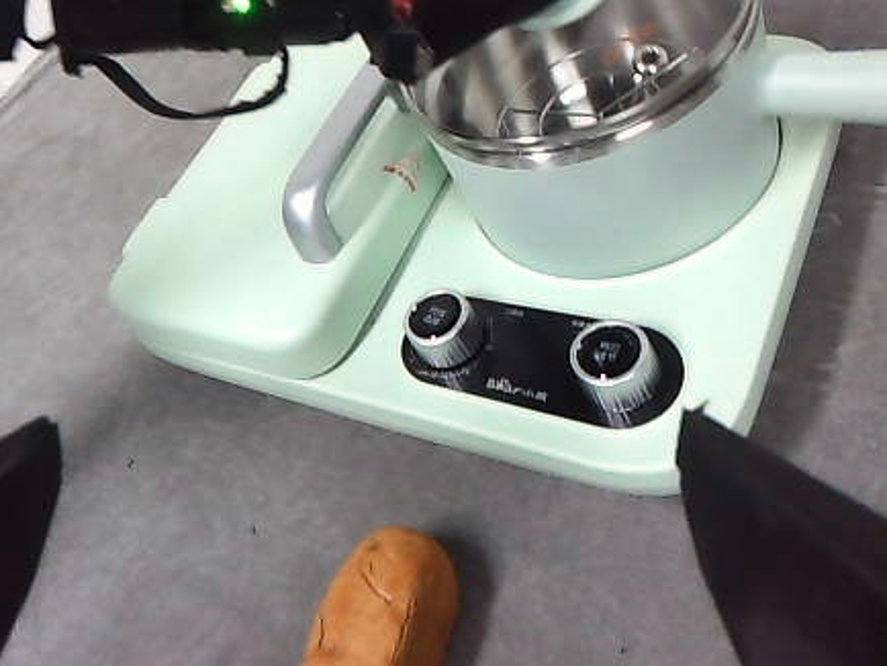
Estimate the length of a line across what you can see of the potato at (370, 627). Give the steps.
Actual size ≈ 5.7 cm
Edge pixels: (316, 612), (446, 649)
Size in pixels = √((446 − 316)² + (649 − 612)²) = 135 px
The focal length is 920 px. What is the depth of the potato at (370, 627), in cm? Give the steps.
Distance from the camera = focal length × actual size ÷ size in pixels = 920 × 5.7 ÷ 135 = 38.8 cm
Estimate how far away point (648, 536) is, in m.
0.398
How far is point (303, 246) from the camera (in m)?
0.464
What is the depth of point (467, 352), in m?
0.425
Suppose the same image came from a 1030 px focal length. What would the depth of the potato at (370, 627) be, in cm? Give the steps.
Distance from the camera = focal length × actual size ÷ size in pixels = 1030 × 5.7 ÷ 135 = 43.5 cm
